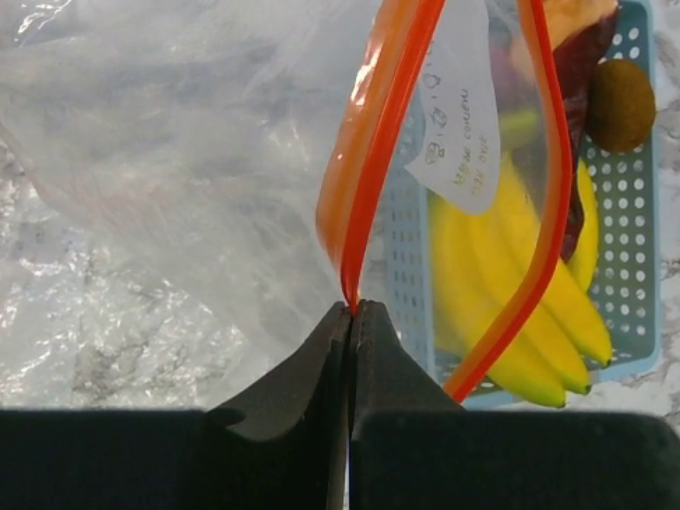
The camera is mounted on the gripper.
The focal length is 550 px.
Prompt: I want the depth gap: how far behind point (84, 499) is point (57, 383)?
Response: That's about 32.7 cm.

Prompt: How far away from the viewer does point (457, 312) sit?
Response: Somewhere near 36.2 cm.

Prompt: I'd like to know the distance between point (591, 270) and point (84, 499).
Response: They're about 48.2 cm apart.

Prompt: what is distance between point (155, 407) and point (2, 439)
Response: 37.0 cm or so.

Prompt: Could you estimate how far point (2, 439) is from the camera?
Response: I'd estimate 3.4 cm.

